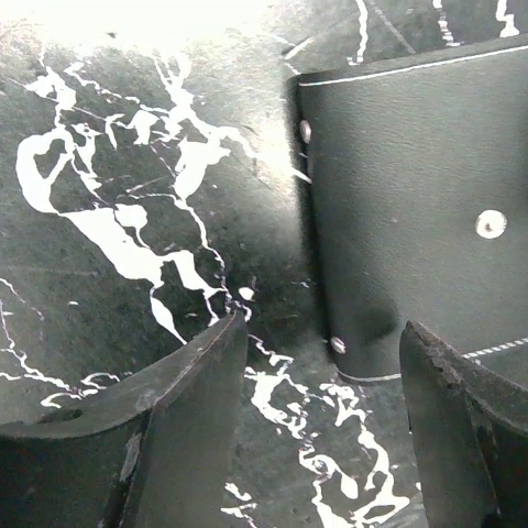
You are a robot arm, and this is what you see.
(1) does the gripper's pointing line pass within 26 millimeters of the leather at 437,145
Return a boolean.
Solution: False
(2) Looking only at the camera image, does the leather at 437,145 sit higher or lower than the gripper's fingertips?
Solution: Higher
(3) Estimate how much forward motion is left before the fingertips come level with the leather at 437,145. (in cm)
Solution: Approximately 3.4 centimeters
